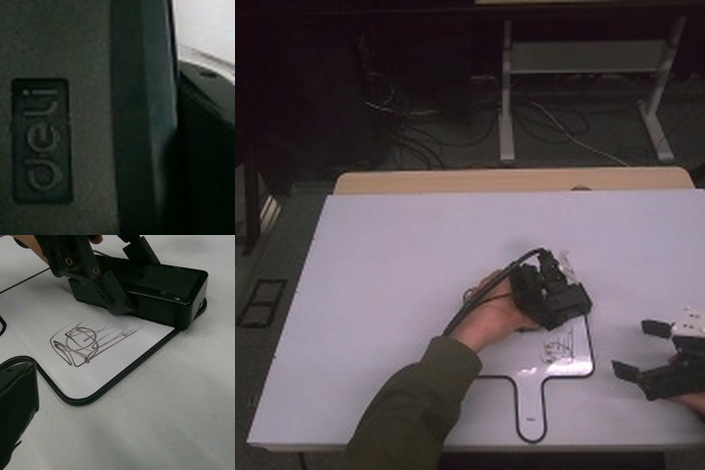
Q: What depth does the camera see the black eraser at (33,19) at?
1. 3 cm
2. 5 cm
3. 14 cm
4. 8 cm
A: 4
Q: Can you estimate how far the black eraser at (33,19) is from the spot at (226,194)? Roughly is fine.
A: 4 cm
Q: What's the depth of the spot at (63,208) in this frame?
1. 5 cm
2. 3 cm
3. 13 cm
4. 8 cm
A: 4
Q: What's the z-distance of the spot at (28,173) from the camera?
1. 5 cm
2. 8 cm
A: 2
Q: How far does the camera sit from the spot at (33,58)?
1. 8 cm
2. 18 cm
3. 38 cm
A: 1
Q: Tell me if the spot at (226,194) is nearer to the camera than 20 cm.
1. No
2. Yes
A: 2
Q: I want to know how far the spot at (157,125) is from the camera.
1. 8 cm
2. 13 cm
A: 1
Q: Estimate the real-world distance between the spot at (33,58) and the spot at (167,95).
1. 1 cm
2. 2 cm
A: 2
